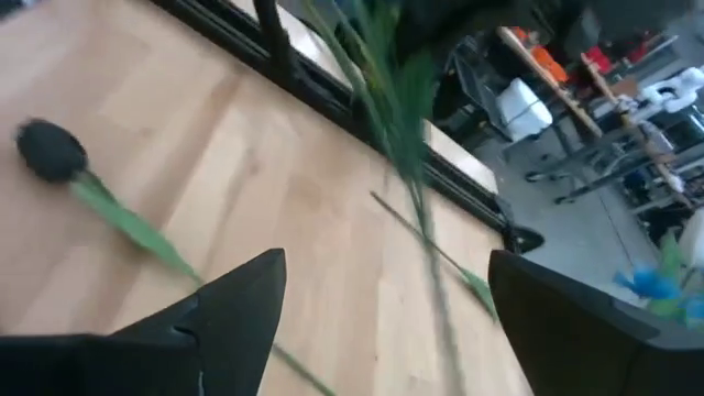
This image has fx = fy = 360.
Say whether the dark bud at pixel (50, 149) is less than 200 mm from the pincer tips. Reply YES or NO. NO
